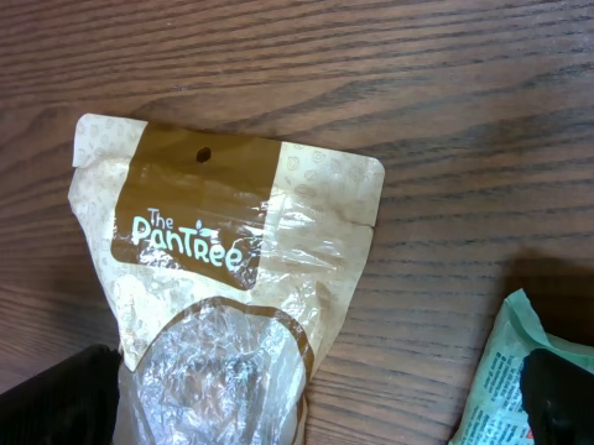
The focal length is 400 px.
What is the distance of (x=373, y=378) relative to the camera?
19.1cm

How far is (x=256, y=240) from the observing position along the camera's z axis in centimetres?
17.1

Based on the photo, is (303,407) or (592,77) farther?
(303,407)

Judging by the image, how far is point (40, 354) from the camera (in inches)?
12.42

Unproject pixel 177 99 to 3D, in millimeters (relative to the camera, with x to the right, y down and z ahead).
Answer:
(-56, -59, 195)

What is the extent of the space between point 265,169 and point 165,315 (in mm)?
82

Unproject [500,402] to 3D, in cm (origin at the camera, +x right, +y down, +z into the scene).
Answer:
(7.4, 6.6, 14.0)

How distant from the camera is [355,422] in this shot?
0.203m

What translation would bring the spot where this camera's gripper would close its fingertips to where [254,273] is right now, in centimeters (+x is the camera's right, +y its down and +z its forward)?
(-2.6, -1.3, 7.9)

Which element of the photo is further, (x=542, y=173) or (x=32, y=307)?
(x=32, y=307)

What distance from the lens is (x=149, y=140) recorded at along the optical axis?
0.190 meters

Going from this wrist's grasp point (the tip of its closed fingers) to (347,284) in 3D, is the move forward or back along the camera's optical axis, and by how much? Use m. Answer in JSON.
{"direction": "forward", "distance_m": 0.083}

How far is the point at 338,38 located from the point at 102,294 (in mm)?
211

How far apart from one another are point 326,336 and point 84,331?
18.5cm

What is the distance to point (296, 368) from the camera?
0.187 meters

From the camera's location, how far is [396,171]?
0.158 meters

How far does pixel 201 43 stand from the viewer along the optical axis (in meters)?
0.182

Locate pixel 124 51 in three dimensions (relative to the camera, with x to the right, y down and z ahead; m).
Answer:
(-0.083, -0.083, 0.201)

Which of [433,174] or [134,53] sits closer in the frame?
[433,174]

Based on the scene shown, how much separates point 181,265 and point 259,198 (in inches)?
1.94

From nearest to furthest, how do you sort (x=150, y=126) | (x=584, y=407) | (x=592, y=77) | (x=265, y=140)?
(x=584, y=407) → (x=592, y=77) → (x=265, y=140) → (x=150, y=126)

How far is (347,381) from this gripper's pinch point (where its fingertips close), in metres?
0.114

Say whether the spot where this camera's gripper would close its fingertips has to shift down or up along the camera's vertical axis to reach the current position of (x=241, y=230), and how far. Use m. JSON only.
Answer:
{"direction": "up", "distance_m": 0.031}

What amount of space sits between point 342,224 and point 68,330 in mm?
229

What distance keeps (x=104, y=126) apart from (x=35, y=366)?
224 mm

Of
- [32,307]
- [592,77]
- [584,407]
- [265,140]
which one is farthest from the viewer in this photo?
[32,307]

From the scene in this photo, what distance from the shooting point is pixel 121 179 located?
0.621 ft
